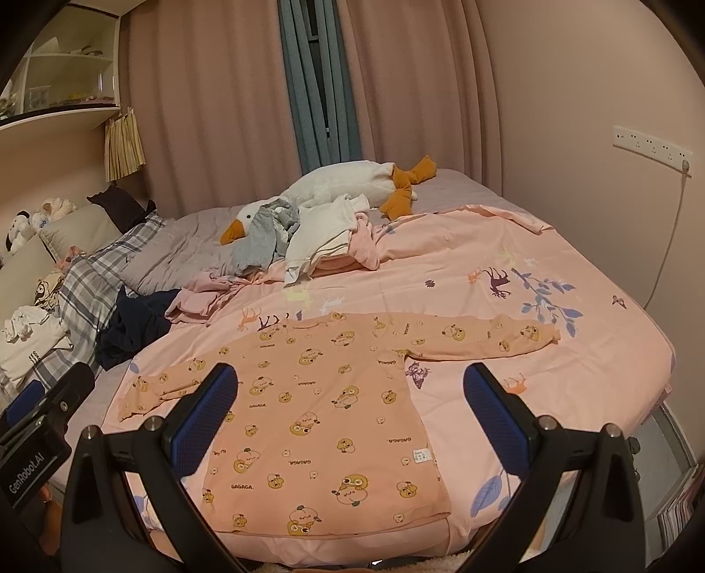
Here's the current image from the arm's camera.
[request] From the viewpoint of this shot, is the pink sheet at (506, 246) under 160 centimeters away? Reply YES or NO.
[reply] YES
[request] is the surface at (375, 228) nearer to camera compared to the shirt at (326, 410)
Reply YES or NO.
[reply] NO
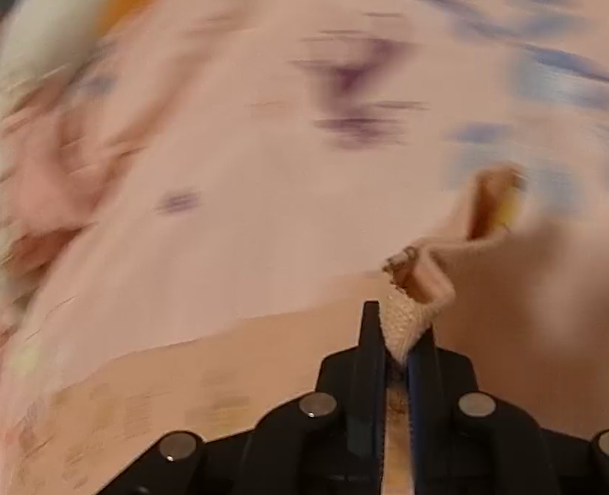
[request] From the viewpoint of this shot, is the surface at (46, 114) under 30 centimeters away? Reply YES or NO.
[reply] NO
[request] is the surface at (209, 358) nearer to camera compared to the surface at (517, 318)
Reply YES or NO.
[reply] NO
